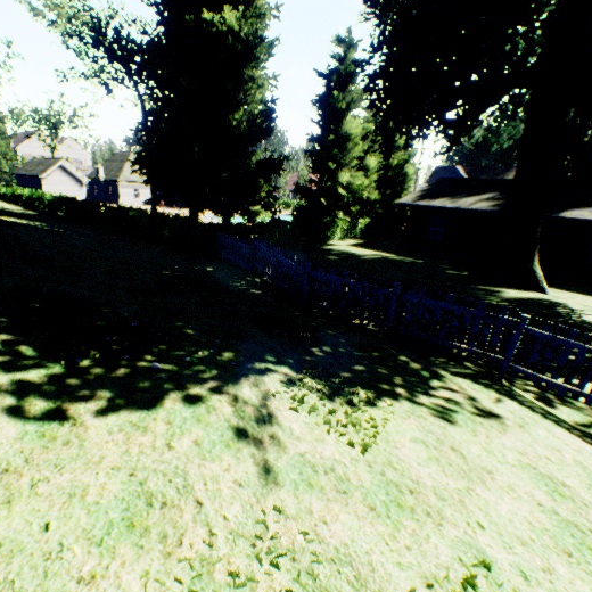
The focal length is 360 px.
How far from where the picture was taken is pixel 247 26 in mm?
27481

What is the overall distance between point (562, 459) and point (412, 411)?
6.81 ft

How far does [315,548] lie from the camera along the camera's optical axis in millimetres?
2898

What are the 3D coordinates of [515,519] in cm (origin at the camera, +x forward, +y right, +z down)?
(383, 225, 232)

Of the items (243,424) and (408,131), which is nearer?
(243,424)

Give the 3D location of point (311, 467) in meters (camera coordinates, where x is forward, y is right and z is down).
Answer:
(3.75, 0.15, 1.79)

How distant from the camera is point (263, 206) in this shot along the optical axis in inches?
1249

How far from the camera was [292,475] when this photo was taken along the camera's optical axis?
3574 mm

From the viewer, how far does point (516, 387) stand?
7635 millimetres

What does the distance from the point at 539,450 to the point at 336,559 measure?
3858mm

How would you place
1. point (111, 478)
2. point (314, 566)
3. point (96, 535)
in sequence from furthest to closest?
point (111, 478) > point (314, 566) > point (96, 535)

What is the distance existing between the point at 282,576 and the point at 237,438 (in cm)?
145

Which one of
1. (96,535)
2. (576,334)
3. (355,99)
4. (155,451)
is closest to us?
(96,535)

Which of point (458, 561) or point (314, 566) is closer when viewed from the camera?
point (314, 566)

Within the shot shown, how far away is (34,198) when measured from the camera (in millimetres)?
38267

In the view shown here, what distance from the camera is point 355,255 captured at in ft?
83.9

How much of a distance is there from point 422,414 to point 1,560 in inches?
191

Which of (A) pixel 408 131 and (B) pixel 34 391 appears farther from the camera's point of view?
(A) pixel 408 131

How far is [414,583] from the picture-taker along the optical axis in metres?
2.82

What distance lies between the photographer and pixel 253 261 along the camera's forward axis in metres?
14.4

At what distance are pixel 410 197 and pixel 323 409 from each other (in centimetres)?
2835

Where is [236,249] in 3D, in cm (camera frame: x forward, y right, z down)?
(1719, -287, -216)

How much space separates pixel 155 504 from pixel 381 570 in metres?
1.88
